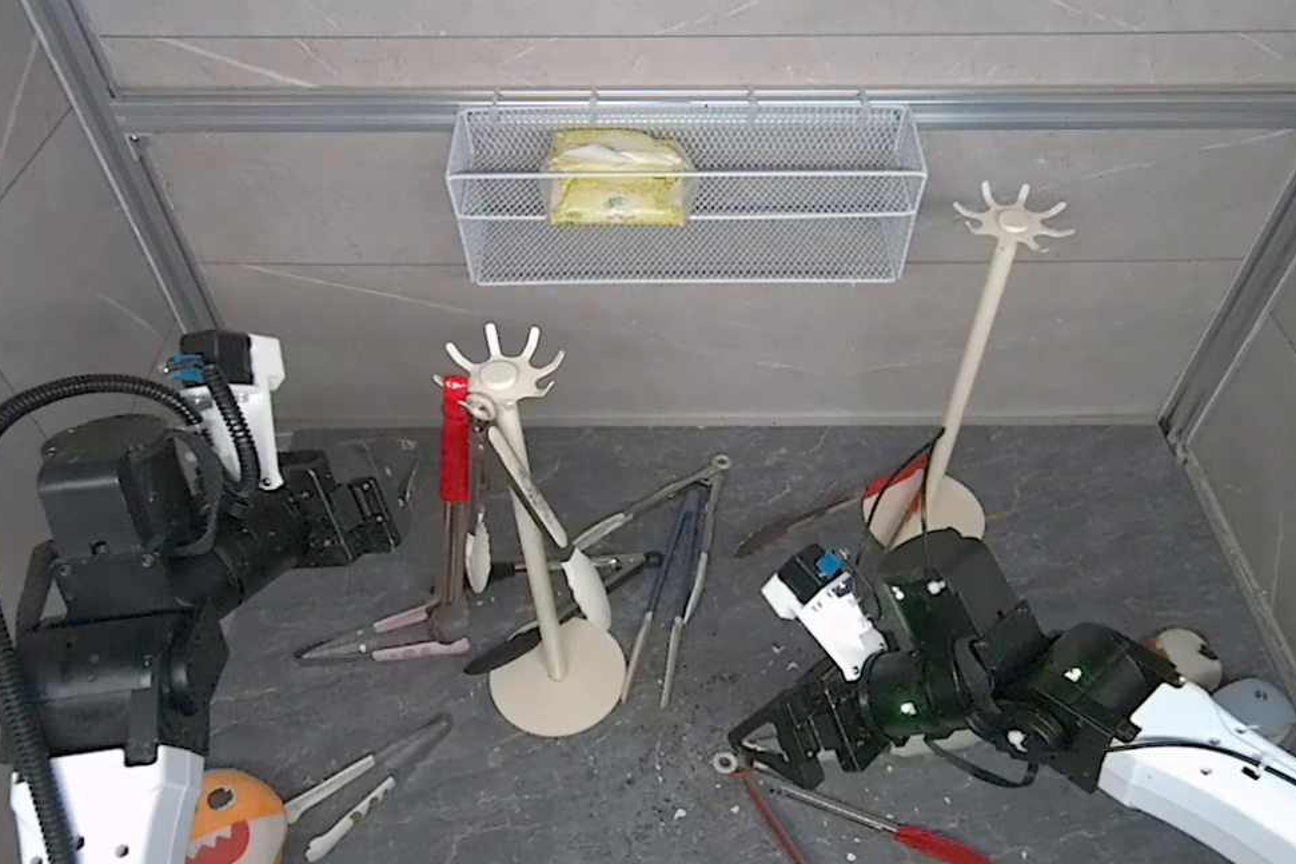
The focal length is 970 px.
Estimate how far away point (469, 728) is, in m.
0.973
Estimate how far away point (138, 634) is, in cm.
44.0
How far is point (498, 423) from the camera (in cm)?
72.0
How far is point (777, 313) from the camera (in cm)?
112.9
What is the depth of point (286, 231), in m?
1.046
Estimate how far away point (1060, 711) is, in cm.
52.5
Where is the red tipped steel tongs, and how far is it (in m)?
(941, 848), 0.909 m
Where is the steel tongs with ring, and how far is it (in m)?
(718, 464), 1.176 m
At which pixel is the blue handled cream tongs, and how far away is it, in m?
(697, 529), 1.119 m
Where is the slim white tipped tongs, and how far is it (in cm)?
(296, 805), 90.6 cm
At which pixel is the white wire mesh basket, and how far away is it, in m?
(832, 200), 0.906 m
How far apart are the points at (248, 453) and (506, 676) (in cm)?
53.5
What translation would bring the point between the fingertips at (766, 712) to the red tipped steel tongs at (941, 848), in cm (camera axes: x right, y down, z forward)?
18.0, 16.1, 16.3
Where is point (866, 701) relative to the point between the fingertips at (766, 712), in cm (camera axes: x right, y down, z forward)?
5.8, -2.6, -9.2
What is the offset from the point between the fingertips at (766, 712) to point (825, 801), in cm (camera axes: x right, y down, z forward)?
7.2, 11.7, 16.2
